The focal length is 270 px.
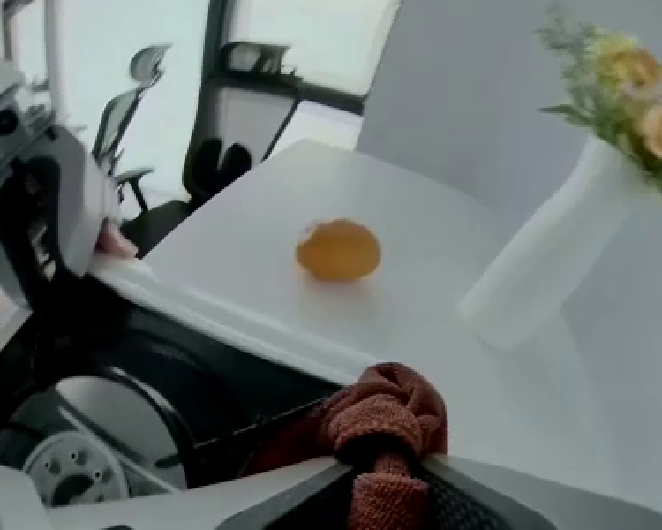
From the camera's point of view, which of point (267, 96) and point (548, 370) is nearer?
point (548, 370)

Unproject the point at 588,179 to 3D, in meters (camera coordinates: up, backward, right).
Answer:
(0.089, -0.169, 0.217)

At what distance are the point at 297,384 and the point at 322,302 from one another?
0.15m

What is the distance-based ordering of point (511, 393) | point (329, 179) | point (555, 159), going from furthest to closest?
point (555, 159)
point (329, 179)
point (511, 393)

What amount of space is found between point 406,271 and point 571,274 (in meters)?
0.20

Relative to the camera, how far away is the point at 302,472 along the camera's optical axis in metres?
0.08

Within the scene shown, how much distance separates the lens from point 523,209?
3.099 ft

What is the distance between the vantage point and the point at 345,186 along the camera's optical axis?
488 millimetres

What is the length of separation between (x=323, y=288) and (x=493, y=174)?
39.00 inches

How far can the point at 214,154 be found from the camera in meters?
1.18

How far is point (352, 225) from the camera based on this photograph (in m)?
0.30

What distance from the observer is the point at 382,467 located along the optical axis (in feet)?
0.24

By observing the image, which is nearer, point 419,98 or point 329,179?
point 329,179

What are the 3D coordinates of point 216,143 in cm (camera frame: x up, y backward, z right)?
(53.4, -115.2, -50.6)

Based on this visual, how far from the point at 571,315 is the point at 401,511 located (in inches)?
23.43

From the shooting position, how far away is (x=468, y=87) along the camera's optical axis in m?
0.82

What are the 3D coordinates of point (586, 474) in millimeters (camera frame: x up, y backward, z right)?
(-233, -157, 291)

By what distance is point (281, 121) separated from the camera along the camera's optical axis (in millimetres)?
1085

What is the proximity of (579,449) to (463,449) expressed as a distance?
184 millimetres

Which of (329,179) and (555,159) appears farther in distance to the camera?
(555,159)

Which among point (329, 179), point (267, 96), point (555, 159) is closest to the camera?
point (329, 179)

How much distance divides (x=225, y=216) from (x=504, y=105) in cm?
100.4

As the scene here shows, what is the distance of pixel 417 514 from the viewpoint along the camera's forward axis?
57mm
